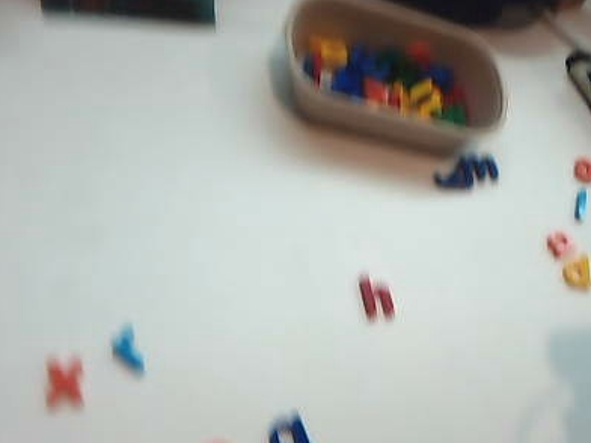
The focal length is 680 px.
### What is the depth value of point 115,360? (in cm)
Its depth is about 43 cm.

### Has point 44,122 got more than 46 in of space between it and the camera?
No

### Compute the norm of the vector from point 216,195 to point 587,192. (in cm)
Close to 34 cm.

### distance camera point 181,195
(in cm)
Looks like 50 cm.

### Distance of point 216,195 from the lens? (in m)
Maybe 0.50 m.

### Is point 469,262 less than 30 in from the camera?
Yes

